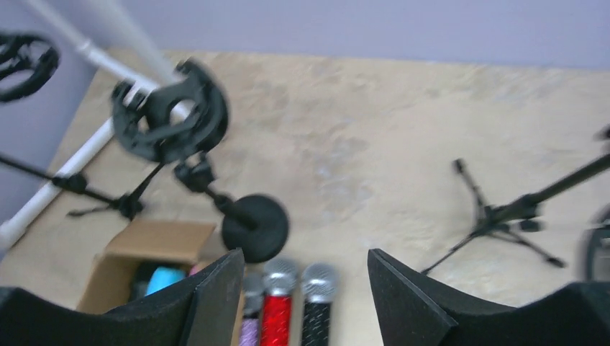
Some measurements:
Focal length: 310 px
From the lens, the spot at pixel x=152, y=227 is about 41 centimetres away.
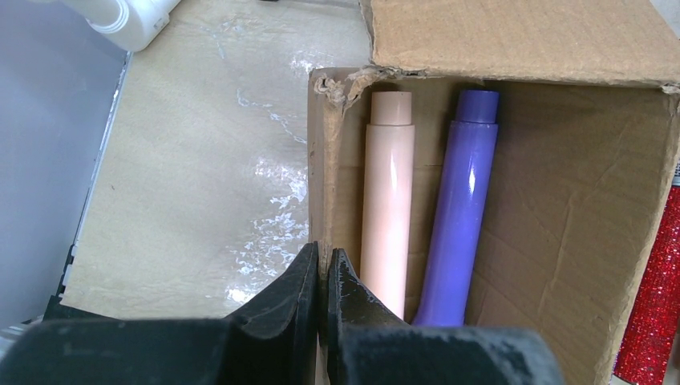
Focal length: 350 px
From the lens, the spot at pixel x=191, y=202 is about 32 centimetres away.
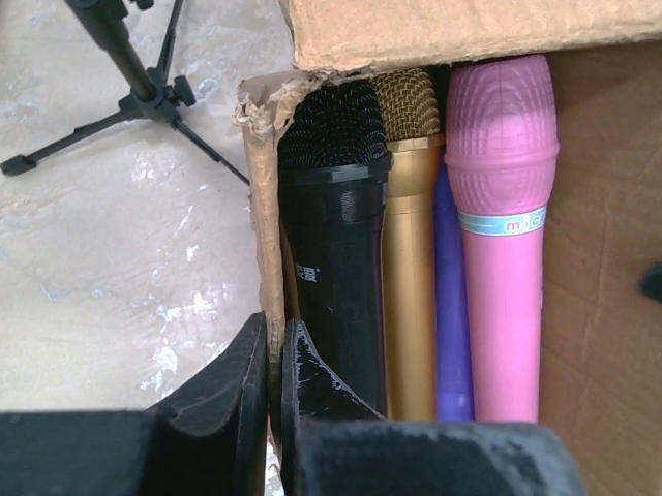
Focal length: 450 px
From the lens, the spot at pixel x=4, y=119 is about 33 centimetres away.
